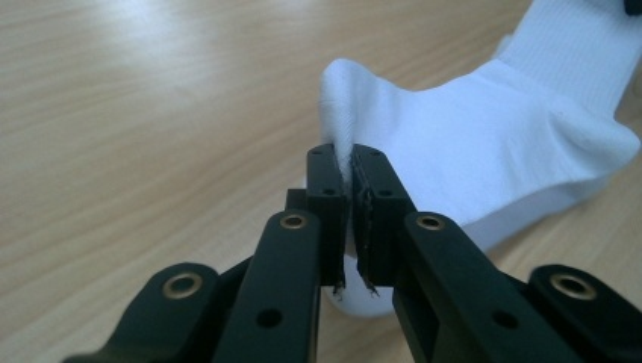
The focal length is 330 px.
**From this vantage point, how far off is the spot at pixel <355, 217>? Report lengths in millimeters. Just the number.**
98

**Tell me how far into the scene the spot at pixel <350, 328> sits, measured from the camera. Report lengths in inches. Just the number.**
5.7

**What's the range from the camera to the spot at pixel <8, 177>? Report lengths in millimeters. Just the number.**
175

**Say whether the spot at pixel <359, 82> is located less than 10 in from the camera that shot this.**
yep

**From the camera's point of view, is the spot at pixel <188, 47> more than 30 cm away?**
nope

